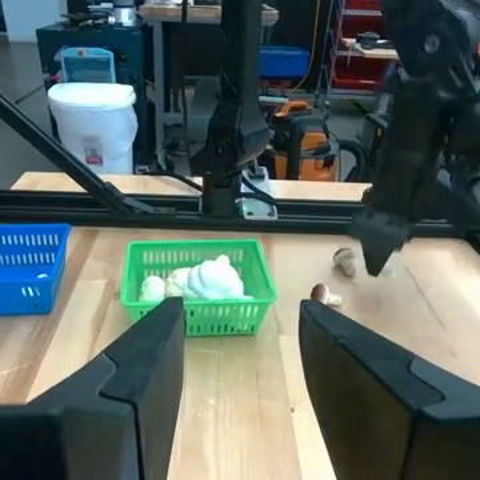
[request] how far is the green basket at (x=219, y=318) in front of gripper along the direction its pointing
Answer in centimetres.
[reply] 28.1 cm
[request] The green basket relative to the end effector axis, up/down, as seen from the wrist camera, in centimetres?
[reply] down 16.7 cm
